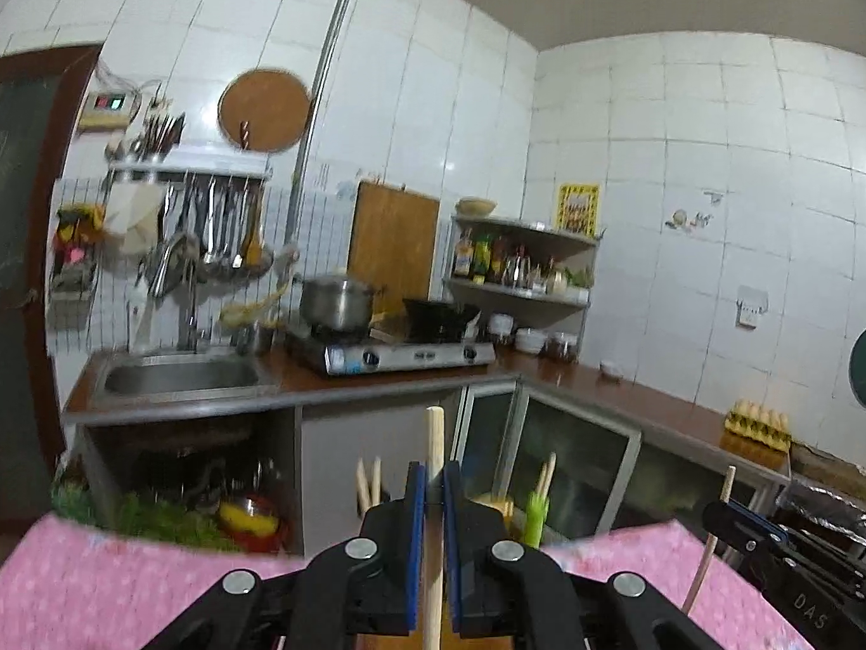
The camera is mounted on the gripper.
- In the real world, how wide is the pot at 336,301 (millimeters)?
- Close to 239 mm.
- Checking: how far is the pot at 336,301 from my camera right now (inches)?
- About 46.4 in.
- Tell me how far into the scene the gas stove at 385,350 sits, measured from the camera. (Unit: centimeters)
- I'd say 117.9 cm.
